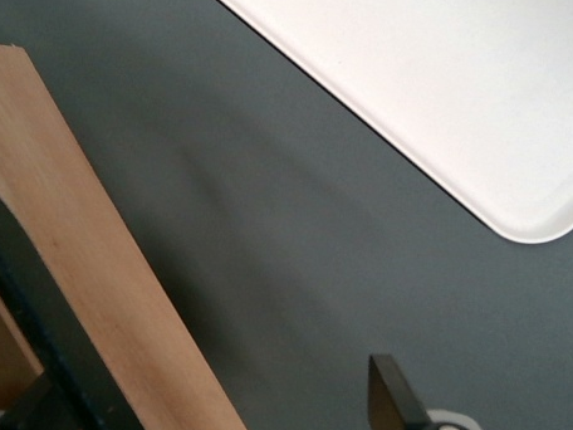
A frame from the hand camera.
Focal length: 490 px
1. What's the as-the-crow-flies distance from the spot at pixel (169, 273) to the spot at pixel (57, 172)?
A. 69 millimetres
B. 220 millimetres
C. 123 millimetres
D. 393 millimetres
B.
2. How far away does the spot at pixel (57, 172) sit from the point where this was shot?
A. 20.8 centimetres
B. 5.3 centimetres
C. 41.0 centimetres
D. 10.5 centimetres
A.
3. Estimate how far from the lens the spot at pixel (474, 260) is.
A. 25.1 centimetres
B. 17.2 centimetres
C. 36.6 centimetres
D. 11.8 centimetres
C.
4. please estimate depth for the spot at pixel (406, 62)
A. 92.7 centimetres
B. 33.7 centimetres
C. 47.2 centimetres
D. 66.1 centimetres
B.
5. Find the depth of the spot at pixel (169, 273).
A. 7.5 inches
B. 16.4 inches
B.
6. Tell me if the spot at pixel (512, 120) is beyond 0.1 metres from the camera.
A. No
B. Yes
B.
